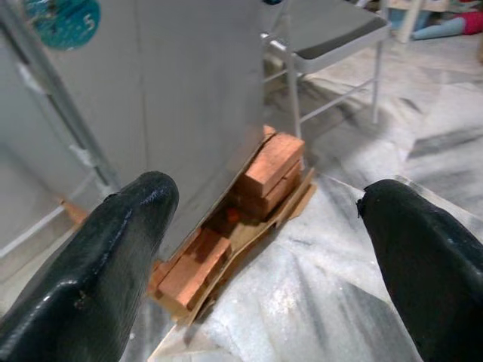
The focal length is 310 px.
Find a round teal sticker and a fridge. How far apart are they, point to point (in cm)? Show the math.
Round teal sticker: pixel (63, 21), depth ≈ 28.8 cm
Fridge: pixel (189, 99), depth ≈ 49.1 cm
Difference in the image plane ≈ 8.7 cm
Depth difference = 49.1 - 28.8 = 20.3 cm
Total distance = sqrt(difference in the image plane^2 + depth difference^2) = sqrt(8.7^2 + 20.3^2) = 22.1 cm
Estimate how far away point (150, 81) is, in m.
0.41
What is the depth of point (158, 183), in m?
0.09
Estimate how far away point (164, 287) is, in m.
0.75
